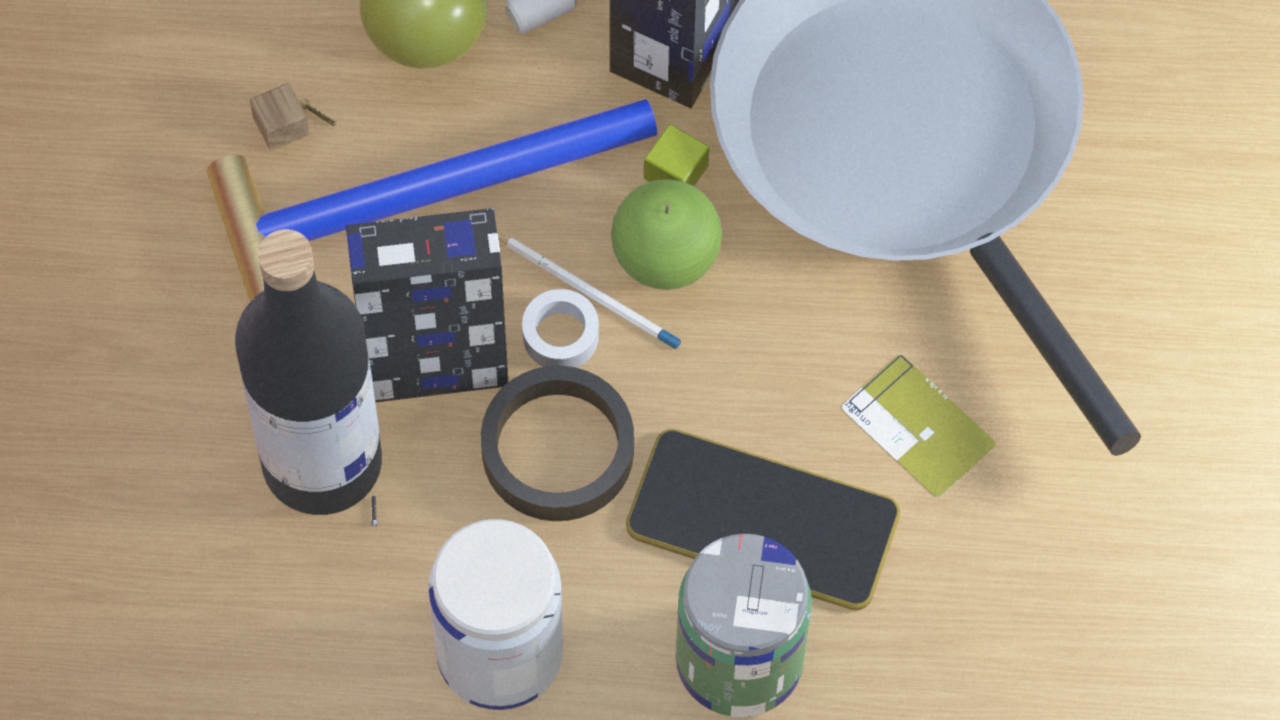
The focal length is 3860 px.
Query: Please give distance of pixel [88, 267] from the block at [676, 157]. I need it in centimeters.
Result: about 38 centimetres
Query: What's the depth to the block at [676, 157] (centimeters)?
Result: about 247 centimetres
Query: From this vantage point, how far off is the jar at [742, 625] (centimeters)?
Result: about 225 centimetres
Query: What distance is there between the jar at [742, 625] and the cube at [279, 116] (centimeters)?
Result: about 49 centimetres
